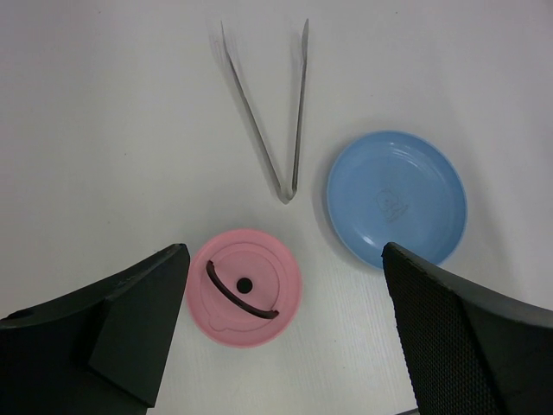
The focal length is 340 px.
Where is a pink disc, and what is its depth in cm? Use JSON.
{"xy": [254, 264], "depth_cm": 36.0}
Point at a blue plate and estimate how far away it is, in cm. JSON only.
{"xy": [394, 190], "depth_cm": 47.6}
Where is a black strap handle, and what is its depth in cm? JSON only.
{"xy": [270, 315], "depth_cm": 34.0}
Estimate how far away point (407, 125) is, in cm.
50.9
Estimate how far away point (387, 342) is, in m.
0.430
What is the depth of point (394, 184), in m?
0.478
